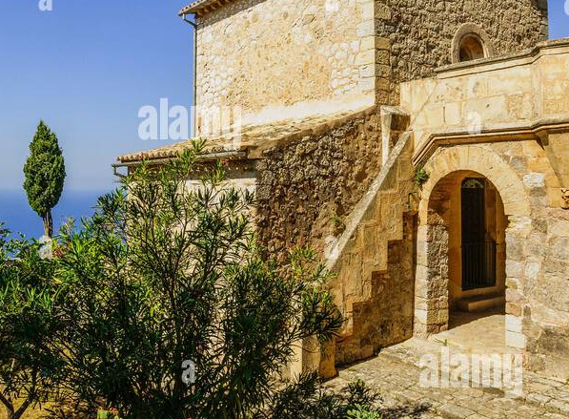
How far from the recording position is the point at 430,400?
8.68 meters

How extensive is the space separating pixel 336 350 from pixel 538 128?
5.19 metres

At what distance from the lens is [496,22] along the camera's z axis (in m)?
14.1

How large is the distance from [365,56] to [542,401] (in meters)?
6.95

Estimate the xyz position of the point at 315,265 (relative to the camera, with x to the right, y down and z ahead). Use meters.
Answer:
(0.45, 0.94, 8.89)

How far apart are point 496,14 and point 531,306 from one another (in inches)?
327

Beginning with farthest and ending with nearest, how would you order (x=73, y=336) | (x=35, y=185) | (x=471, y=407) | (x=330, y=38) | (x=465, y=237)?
(x=35, y=185), (x=465, y=237), (x=330, y=38), (x=471, y=407), (x=73, y=336)

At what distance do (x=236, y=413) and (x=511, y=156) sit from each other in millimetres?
7179

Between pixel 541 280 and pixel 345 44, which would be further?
pixel 345 44

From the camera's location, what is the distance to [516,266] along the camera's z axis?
32.3 feet

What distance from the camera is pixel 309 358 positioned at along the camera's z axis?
8.67m

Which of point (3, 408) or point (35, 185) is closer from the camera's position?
point (3, 408)

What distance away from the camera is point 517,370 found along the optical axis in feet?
31.6

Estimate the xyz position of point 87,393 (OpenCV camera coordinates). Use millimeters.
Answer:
(-1883, 1733, 4532)

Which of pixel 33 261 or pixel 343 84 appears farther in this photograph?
pixel 343 84

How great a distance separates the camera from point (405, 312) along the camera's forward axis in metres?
11.2

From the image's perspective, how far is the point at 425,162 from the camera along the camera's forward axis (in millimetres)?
10852

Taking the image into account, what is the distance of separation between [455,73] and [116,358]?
8698mm

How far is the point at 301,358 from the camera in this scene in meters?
8.58

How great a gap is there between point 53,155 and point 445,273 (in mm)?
25429

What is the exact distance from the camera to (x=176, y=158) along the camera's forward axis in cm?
517

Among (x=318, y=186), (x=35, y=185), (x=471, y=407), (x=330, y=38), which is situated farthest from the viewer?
(x=35, y=185)

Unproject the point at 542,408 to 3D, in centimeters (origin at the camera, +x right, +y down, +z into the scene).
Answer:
(366, 288, 843)
